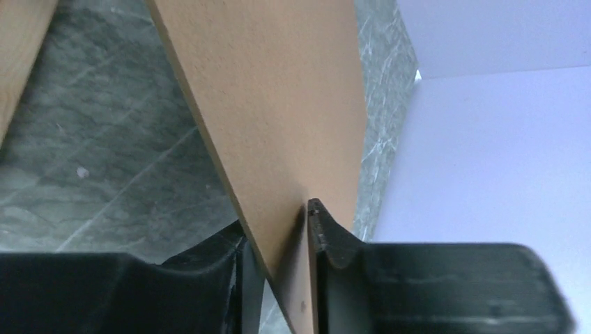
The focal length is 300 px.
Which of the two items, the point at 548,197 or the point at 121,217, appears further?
the point at 548,197

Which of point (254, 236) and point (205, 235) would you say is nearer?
point (254, 236)

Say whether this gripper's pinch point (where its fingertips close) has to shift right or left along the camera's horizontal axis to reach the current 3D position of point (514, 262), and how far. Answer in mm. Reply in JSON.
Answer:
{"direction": "right", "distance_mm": 29}

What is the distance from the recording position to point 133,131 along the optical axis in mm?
218

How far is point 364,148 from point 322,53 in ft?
1.09

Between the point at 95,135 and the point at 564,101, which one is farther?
the point at 564,101

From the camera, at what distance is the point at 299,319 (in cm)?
13.3

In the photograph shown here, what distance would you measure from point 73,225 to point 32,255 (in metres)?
0.20

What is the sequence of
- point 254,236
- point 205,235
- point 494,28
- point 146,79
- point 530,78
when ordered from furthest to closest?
point 530,78
point 494,28
point 205,235
point 146,79
point 254,236

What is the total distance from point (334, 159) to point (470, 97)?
57.0 cm

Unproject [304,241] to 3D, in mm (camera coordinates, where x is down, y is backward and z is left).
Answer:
(36, -144, -2)

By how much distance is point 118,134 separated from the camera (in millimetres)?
210

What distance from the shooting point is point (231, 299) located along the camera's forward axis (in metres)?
0.07

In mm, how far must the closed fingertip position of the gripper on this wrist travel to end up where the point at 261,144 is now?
51

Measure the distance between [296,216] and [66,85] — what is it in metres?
0.17

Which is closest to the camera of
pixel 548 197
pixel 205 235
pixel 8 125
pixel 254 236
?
pixel 254 236

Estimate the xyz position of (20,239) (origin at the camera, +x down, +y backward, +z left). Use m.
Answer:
(0.043, -0.174, 0.164)

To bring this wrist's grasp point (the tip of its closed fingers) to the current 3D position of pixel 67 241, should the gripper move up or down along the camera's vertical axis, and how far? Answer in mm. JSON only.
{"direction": "down", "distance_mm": 30}

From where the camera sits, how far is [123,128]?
8.37 inches

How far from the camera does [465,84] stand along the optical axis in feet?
2.17

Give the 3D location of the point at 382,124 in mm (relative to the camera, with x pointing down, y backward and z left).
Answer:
(-76, -555, -149)

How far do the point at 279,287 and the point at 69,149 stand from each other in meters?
0.17

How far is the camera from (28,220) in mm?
177

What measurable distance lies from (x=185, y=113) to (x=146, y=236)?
10.2cm

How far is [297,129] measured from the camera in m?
0.14

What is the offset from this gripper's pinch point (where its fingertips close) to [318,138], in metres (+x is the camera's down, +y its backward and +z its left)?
(-0.034, -0.024, -0.015)

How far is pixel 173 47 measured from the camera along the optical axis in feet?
0.22
